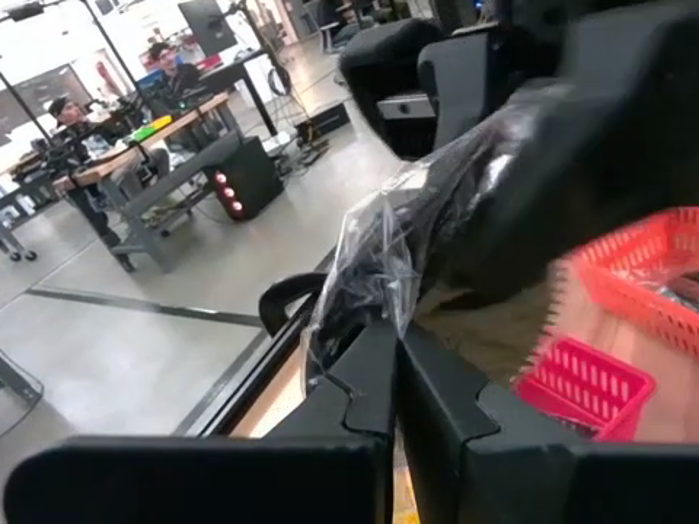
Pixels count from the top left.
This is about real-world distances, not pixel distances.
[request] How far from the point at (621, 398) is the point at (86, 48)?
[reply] My estimate is 4822 mm.
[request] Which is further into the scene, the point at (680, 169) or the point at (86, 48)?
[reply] the point at (86, 48)
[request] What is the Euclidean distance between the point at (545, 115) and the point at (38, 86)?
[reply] About 4802 mm apart.
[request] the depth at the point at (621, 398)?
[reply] Looks like 283 mm.
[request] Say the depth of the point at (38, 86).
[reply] Somewhere near 3875 mm.
